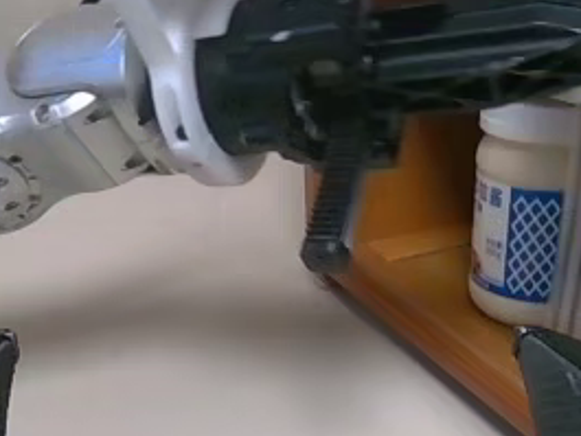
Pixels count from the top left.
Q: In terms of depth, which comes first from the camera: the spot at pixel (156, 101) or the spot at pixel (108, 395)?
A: spot at pixel (156, 101)
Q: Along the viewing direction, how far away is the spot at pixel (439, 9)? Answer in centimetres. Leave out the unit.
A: 24.4
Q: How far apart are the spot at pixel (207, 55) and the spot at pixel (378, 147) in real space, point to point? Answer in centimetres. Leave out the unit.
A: 5.4
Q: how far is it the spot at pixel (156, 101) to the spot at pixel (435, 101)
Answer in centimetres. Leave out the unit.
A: 7.7
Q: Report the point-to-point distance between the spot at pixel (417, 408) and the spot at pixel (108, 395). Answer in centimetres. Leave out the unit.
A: 12.8
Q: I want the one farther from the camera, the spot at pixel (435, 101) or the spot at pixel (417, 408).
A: spot at pixel (417, 408)
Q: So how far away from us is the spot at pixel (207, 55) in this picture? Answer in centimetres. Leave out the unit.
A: 24.2
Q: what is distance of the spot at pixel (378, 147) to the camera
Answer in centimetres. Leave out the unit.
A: 25.1
